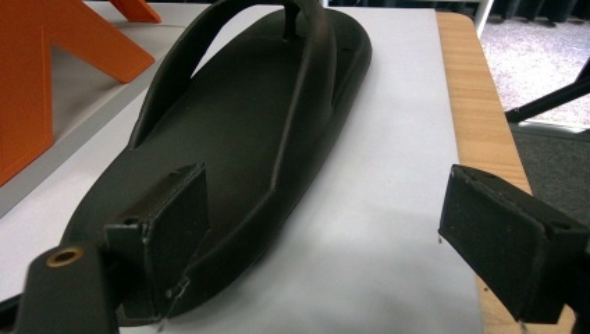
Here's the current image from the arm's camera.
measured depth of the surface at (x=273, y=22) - 11 inches
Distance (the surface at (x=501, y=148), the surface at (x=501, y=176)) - 1 inch
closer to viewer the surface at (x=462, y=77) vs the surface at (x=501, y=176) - the surface at (x=501, y=176)
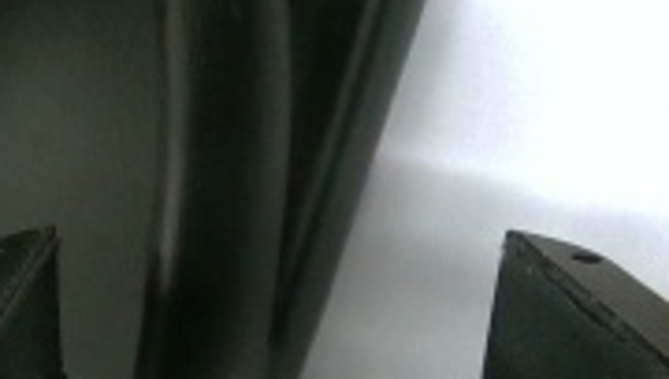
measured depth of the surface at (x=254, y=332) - 5 inches
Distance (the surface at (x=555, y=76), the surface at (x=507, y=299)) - 3 inches
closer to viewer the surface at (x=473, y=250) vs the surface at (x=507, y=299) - the surface at (x=507, y=299)
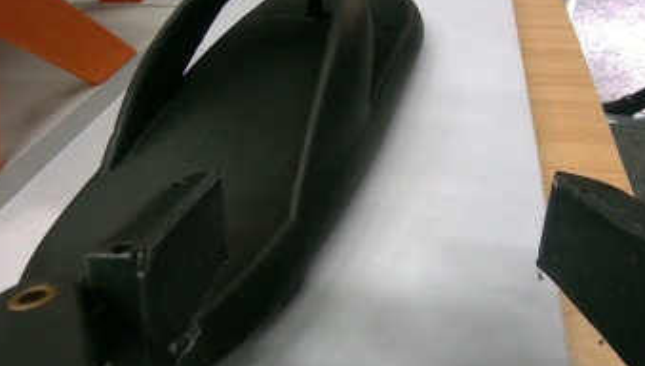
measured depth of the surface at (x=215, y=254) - 4 inches
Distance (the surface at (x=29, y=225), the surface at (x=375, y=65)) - 7 inches
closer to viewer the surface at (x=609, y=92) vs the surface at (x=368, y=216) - the surface at (x=368, y=216)
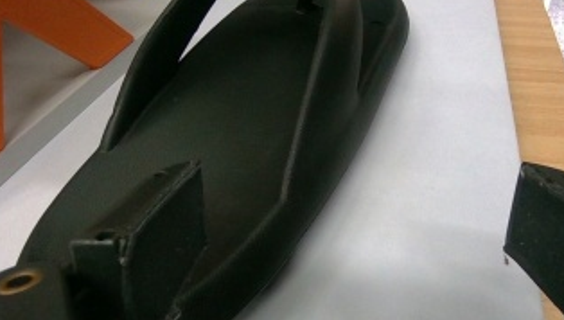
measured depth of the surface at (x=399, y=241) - 6 inches
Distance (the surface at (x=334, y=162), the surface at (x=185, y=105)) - 3 inches
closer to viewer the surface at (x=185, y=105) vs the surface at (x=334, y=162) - the surface at (x=334, y=162)
